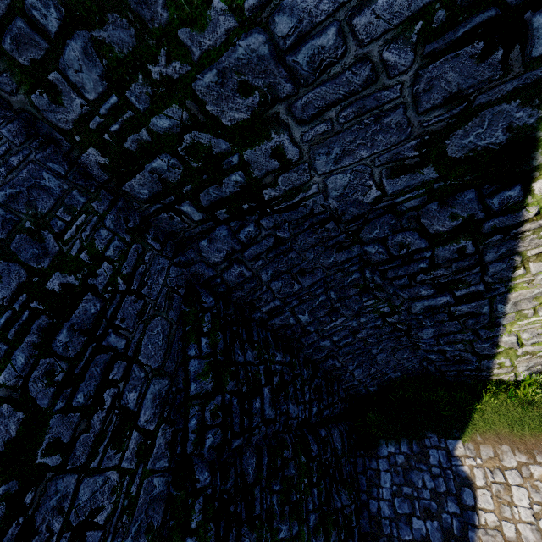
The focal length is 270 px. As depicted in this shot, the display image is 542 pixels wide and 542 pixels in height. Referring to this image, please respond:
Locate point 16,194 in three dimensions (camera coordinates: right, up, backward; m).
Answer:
(-3.45, 1.04, -3.68)

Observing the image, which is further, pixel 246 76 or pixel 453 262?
pixel 453 262

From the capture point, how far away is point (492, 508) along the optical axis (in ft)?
19.4

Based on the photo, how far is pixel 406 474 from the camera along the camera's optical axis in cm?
700

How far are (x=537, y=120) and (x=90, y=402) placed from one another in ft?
22.4

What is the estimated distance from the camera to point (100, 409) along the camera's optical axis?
12.7 ft

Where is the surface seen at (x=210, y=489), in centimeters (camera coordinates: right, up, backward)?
(-102, -370, -458)

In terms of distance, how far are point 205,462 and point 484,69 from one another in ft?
22.1

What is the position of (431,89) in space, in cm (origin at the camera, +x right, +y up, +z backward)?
(186, 210, -314)

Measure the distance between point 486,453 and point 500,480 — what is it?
1.68 ft

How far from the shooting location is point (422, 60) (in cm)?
294

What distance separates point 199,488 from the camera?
450 centimetres

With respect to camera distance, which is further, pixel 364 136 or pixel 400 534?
pixel 400 534

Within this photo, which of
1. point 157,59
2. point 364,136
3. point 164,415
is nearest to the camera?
point 157,59

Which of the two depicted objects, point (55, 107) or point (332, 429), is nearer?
point (55, 107)

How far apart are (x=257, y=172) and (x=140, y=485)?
5.07m

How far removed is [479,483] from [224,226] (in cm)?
815

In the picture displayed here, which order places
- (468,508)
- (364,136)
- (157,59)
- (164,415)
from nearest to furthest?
(157,59) → (364,136) → (164,415) → (468,508)

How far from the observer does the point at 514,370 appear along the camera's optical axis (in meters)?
6.60

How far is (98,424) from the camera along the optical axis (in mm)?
3801

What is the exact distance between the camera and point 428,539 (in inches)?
244

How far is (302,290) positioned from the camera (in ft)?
19.7

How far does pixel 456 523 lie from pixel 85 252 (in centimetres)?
943
